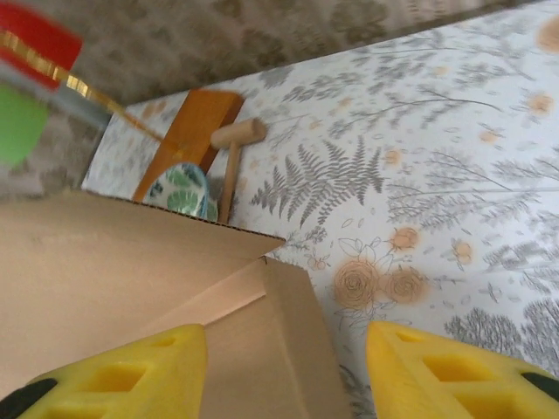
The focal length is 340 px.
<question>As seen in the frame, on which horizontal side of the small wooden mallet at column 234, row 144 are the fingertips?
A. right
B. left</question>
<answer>A</answer>
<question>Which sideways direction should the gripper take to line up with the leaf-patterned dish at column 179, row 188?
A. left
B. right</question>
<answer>A</answer>
